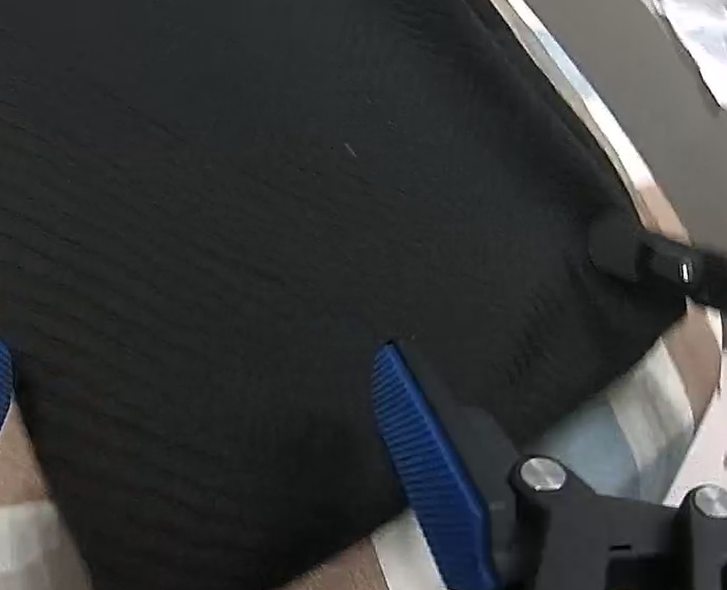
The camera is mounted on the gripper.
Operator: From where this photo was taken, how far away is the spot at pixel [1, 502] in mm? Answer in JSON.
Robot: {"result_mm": 134}
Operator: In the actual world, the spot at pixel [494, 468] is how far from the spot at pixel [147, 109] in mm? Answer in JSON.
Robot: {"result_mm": 156}
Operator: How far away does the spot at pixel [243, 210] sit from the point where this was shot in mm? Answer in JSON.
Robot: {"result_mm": 192}
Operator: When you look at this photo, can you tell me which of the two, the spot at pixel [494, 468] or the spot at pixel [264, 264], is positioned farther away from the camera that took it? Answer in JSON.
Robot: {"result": "spot at pixel [264, 264]"}
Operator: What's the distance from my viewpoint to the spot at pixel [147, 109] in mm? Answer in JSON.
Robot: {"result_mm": 188}
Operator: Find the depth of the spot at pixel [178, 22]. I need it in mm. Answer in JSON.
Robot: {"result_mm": 210}
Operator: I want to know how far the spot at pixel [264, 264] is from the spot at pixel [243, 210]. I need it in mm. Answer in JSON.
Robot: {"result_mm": 19}
